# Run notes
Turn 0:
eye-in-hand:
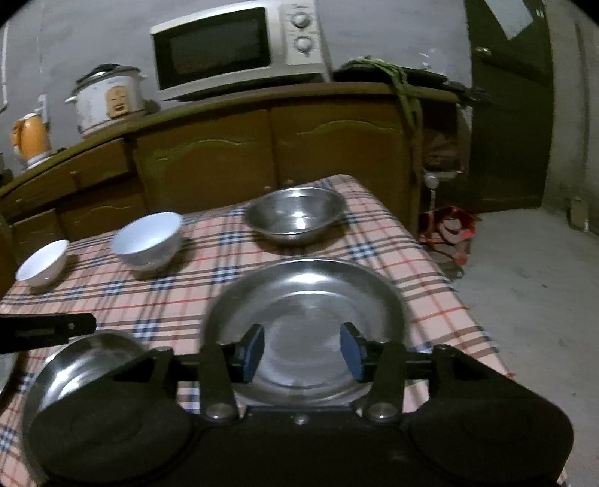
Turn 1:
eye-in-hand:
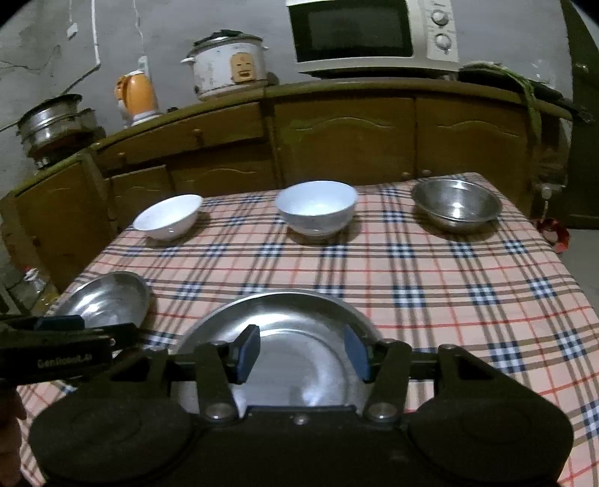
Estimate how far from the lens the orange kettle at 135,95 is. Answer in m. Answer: approx. 0.736 m
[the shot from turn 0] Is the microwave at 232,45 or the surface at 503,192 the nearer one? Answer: the microwave at 232,45
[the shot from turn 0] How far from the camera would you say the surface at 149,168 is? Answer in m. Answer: approx. 0.611 m
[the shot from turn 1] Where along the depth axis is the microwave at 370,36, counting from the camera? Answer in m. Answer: approx. 0.514 m
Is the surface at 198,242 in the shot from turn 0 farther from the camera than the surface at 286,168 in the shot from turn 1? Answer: no
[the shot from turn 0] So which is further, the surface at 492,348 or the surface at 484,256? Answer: the surface at 484,256
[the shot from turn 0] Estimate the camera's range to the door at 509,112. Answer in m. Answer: approx. 1.005 m
